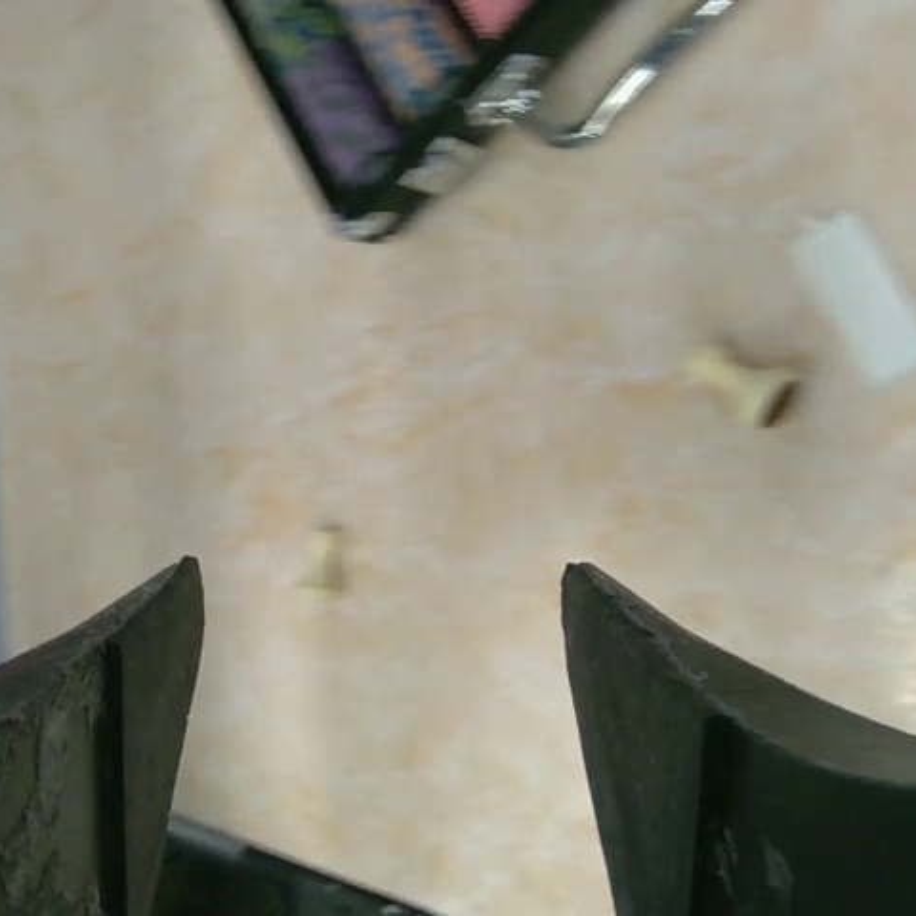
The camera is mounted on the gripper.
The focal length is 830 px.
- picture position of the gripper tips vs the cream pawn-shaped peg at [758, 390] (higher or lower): Lower.
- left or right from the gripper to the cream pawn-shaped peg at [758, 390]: Right.
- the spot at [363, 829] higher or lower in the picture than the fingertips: Lower.
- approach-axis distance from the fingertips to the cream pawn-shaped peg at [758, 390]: 130 millimetres.
